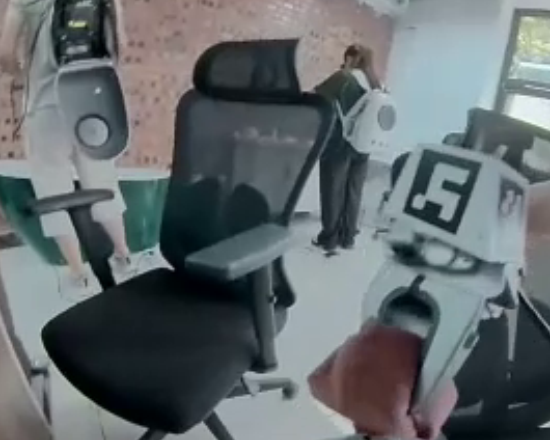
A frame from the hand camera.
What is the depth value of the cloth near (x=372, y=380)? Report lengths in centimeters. about 17.0 cm
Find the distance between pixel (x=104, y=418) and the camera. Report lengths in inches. about 36.7 in
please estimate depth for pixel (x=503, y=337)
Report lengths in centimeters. about 45.7 cm
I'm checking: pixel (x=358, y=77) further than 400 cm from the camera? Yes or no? no
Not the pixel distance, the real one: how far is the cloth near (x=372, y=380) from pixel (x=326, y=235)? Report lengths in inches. about 96.5 in
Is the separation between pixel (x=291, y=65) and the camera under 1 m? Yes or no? yes
